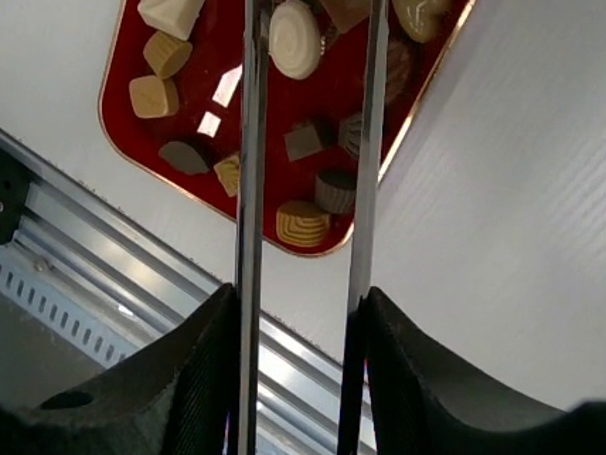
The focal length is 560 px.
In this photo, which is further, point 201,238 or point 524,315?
point 201,238

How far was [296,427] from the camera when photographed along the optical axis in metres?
0.39

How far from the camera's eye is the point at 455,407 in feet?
0.23

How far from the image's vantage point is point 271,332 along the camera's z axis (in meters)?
0.37

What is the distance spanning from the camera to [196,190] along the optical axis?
0.33m

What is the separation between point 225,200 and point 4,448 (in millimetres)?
287

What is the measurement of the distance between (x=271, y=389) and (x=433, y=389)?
0.32 m

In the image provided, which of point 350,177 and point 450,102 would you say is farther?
point 350,177

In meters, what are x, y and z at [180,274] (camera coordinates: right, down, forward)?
(-0.083, 0.031, 0.375)

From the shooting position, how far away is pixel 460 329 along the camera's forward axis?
0.32 meters

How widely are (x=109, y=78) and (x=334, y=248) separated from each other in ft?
0.53

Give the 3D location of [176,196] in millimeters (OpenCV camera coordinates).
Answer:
(-81, -20, 354)

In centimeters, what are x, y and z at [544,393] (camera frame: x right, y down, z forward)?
(13.9, 9.6, 31.7)

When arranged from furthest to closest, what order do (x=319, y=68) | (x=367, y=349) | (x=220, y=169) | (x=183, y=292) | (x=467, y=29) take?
(x=183, y=292) → (x=220, y=169) → (x=319, y=68) → (x=467, y=29) → (x=367, y=349)

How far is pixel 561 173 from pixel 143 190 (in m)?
0.25

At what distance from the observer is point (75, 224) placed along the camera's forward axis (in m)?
0.39

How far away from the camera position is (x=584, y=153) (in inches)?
10.41

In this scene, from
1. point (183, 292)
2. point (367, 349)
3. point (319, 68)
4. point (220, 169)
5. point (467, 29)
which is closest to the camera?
point (367, 349)

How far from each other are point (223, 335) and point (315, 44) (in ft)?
0.67

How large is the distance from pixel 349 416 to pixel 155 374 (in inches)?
2.39

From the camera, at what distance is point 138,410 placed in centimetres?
6.4

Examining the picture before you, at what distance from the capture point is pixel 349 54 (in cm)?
28.2

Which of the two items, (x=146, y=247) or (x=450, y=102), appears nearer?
(x=450, y=102)
